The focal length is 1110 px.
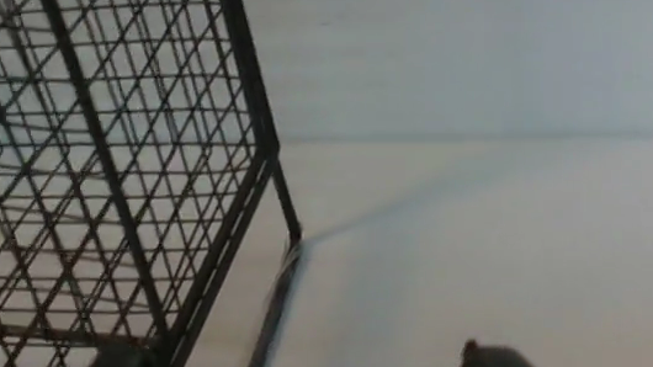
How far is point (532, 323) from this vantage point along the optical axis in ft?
1.144

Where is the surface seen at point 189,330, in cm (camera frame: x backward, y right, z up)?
(-30.5, -3.8, -4.0)

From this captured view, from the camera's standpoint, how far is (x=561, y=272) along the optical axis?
36.6 centimetres

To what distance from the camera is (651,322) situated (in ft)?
1.127

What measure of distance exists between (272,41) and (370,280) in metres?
0.101

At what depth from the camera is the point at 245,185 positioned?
35.0cm

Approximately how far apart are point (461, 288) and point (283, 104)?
0.367 feet

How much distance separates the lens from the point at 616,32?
15.18 inches

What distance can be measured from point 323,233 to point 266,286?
3.3cm

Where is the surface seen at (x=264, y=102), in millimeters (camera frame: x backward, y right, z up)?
(-353, -20, 26)

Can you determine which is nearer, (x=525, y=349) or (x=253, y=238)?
(x=525, y=349)

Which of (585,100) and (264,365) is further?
(585,100)

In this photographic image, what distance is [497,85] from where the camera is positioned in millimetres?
409

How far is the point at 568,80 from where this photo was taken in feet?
1.321

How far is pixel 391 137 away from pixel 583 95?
2.92 inches

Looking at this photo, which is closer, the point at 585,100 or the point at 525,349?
the point at 525,349

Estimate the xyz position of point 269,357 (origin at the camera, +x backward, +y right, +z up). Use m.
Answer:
(-0.352, -0.018, -0.055)

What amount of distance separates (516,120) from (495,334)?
0.101 meters

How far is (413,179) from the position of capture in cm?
41.6

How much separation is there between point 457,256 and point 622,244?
0.053m

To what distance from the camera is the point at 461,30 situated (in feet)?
1.300
